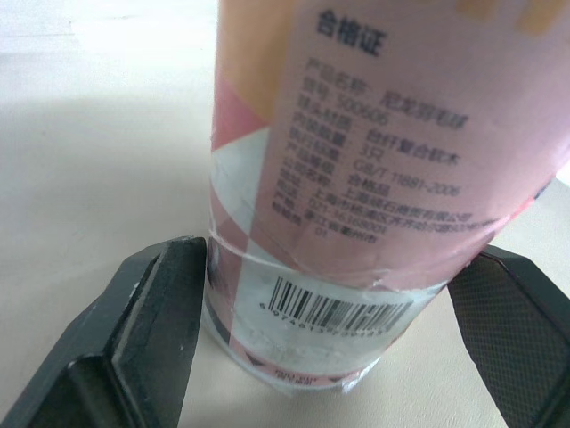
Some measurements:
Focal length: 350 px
Looking at this photo, what's the depth of pixel (406, 307)? -> 65 millimeters from the camera.
the depth at pixel (77, 284)? -> It's about 99 millimeters away.
Please estimate how far pixel (323, 371) lies from pixel (406, 307). -> I'd say 29 millimeters.
Need the closer of pixel (197, 398) and pixel (66, 230) to the camera. -> That would be pixel (197, 398).
What's the depth of pixel (323, 371) in this frame? -> About 81 millimeters.
